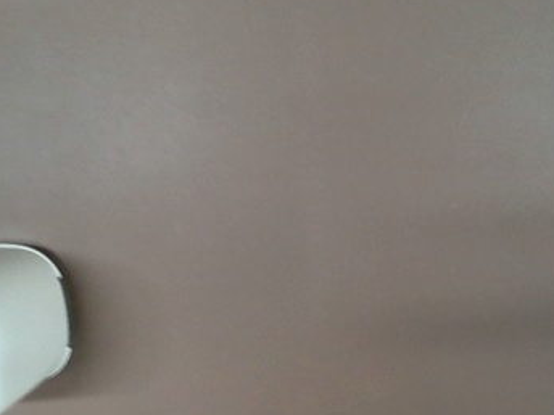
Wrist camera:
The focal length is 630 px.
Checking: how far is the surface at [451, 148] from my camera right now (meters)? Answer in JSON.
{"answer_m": 0.582}

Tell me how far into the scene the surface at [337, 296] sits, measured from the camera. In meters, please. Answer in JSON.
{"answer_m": 0.594}

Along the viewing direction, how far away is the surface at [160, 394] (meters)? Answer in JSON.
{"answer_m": 0.606}

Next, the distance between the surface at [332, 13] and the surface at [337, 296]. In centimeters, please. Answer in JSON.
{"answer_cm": 25.7}

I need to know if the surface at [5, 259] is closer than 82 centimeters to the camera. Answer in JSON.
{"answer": true}

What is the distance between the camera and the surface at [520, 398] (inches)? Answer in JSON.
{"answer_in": 23.4}

